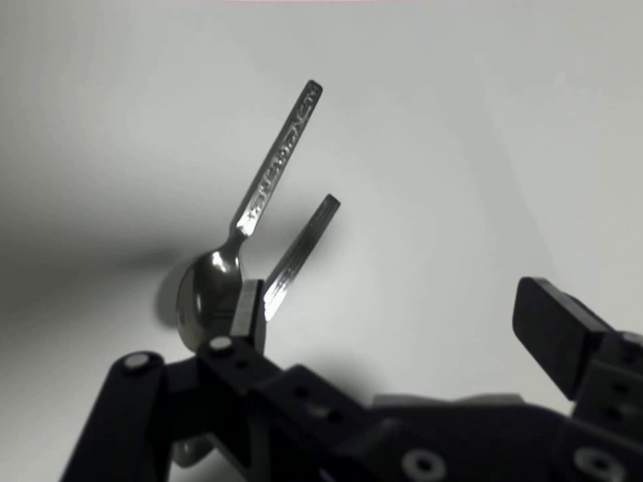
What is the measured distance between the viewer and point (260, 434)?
0.092 metres

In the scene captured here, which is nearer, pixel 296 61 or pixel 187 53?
pixel 187 53

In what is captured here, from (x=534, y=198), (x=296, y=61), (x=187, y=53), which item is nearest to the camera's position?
(x=187, y=53)

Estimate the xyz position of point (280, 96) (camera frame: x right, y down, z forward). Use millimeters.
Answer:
(-19, -66, 208)

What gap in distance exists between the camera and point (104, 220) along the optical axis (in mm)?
180

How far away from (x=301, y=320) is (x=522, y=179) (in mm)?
163

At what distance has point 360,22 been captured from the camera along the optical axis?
0.730ft

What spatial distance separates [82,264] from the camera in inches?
6.98

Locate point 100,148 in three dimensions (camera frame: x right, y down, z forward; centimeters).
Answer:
(-8.7, -3.6, 17.6)

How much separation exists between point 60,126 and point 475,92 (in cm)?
20.9

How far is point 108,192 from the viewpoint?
179mm

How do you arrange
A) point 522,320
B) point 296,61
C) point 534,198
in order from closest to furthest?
point 522,320 → point 296,61 → point 534,198

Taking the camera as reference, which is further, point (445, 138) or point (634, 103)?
point (634, 103)

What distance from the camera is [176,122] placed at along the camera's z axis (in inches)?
7.41

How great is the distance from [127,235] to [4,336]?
58mm

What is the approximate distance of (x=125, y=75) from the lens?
0.583 feet

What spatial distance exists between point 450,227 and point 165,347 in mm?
164

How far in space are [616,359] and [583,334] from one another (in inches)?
0.66

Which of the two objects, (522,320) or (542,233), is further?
(542,233)

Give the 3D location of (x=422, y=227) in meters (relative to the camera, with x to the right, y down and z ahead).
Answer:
(0.055, -0.007, 0.253)

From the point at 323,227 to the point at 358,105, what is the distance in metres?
0.063

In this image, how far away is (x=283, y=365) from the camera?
222 millimetres

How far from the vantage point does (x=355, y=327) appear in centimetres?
24.0
